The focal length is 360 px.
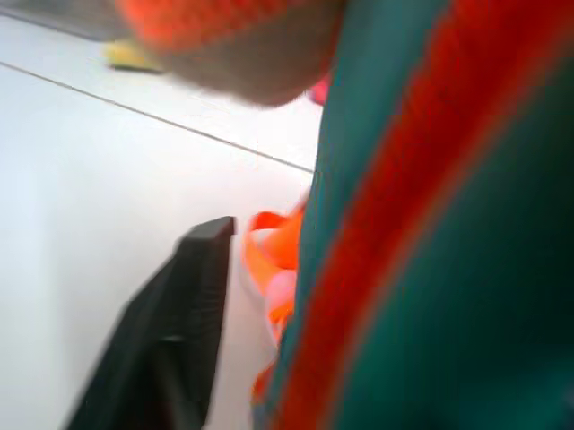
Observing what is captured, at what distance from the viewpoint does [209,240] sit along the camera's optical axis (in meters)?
0.081

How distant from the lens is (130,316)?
0.068 metres

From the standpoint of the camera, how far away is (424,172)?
0.141ft

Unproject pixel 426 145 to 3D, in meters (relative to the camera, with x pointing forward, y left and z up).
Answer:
(0.042, -0.017, 0.008)

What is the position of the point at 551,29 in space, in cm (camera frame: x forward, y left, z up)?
(5.1, -3.9, 2.7)

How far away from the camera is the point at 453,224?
43 mm

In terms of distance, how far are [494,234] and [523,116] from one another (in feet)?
0.046

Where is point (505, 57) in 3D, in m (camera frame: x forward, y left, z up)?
(0.040, -0.025, 0.018)

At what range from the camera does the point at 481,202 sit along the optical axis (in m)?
0.041

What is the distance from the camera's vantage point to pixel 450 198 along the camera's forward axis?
4.3 cm

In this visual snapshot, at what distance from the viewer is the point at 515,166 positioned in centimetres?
4.0

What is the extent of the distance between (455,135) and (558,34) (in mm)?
27

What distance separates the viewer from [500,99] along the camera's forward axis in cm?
4.0

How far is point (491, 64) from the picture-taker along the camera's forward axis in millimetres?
40
